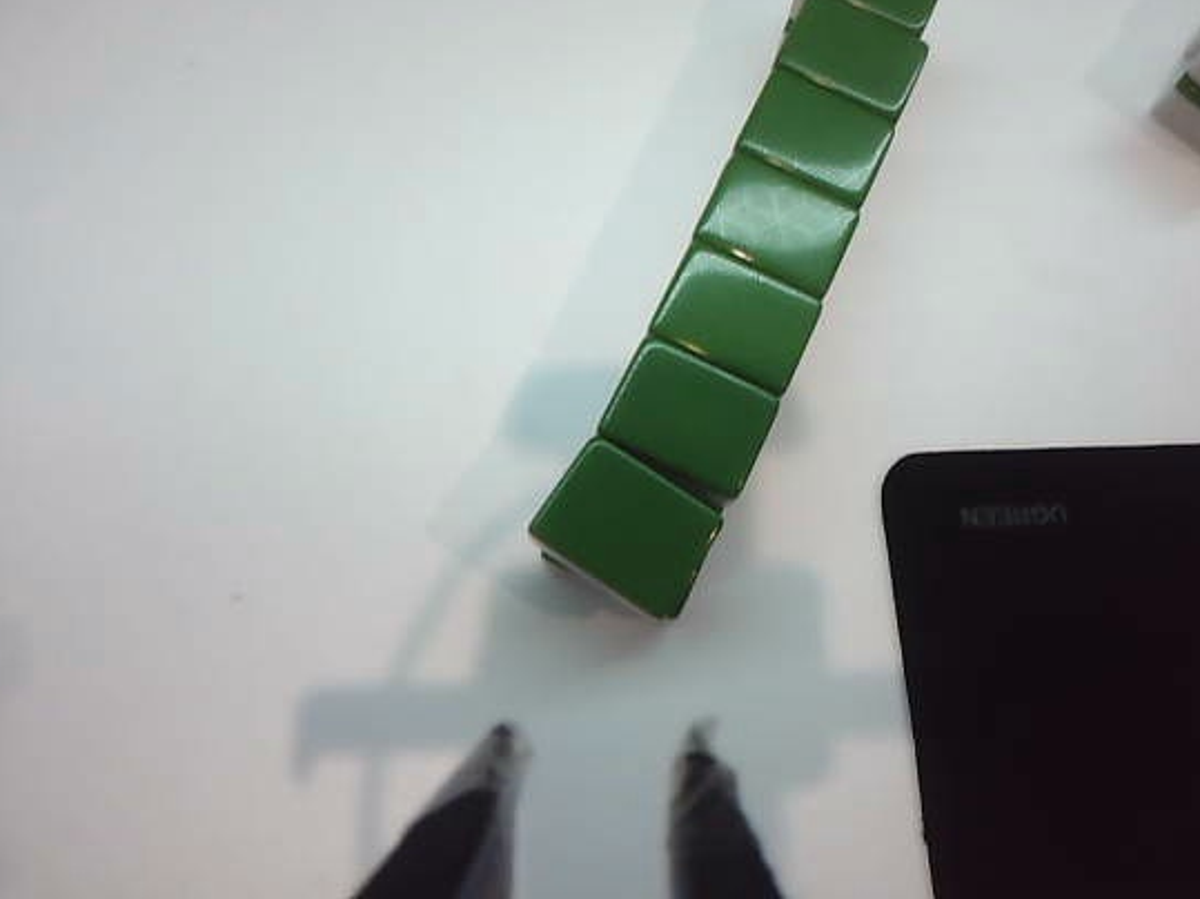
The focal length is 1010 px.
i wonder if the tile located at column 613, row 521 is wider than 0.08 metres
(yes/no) No.
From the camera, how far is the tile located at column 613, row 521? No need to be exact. 27 centimetres.
